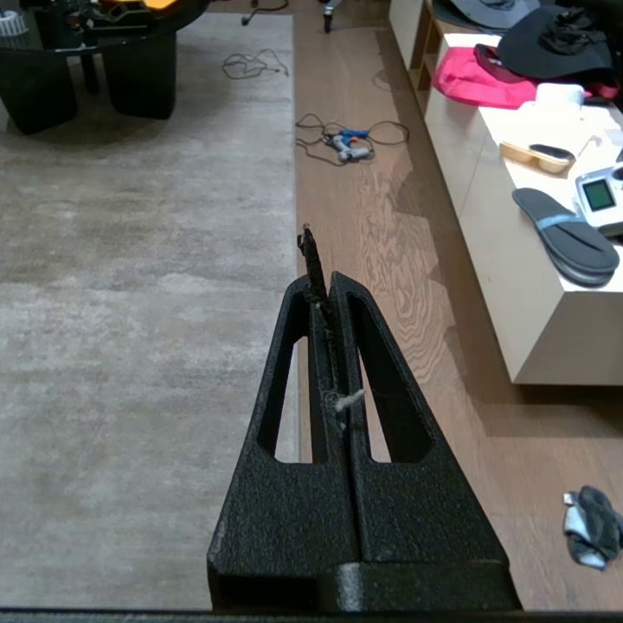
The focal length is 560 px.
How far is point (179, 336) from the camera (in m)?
1.434
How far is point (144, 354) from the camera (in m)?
1.394
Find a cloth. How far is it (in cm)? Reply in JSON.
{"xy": [596, 526], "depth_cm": 109.2}
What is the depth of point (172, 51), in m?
1.942
